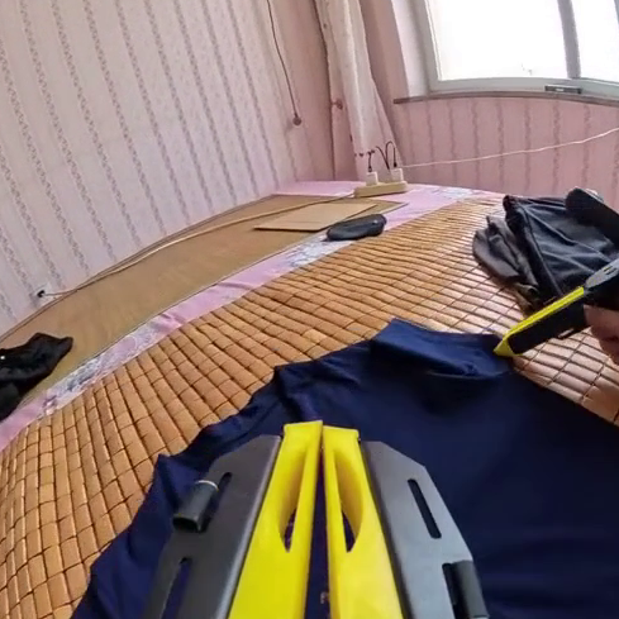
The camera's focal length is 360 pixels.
farthest of point (193,162) and point (496,439)	Point (193,162)
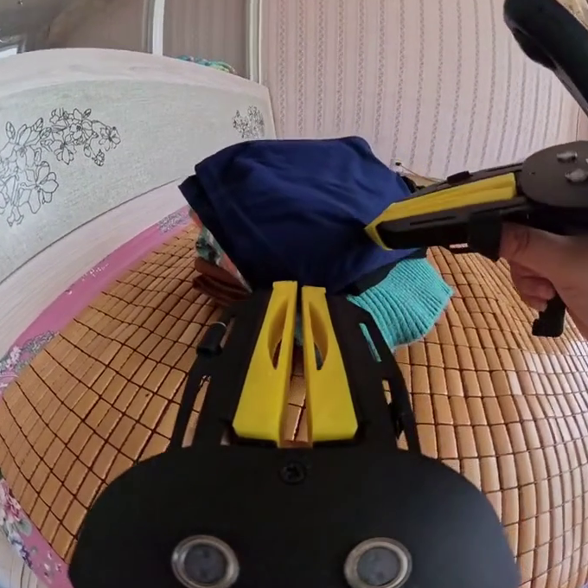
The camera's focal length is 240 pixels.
farthest of point (419,393) and point (404,124)	Point (404,124)
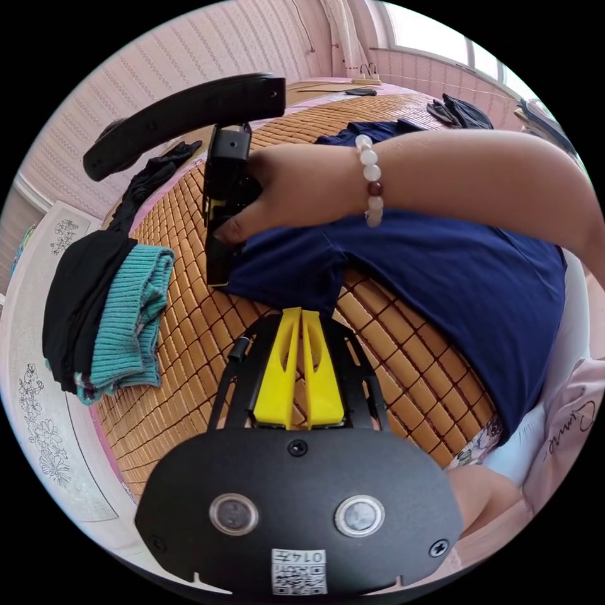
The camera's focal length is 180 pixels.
farthest of point (188,295) and point (355,306)	Point (188,295)
